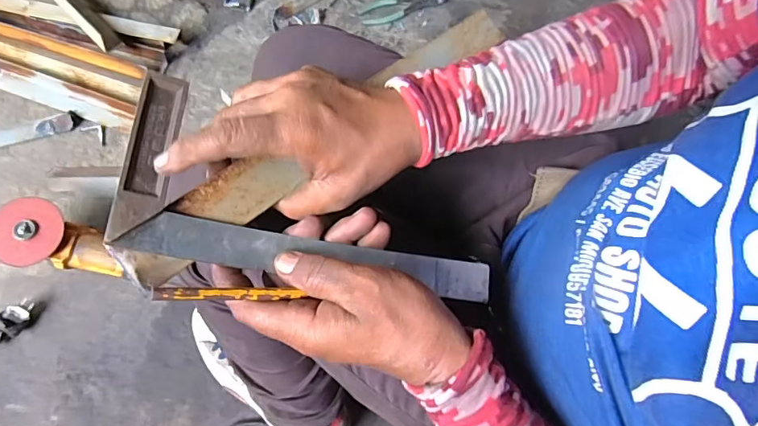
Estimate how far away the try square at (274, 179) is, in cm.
31.3
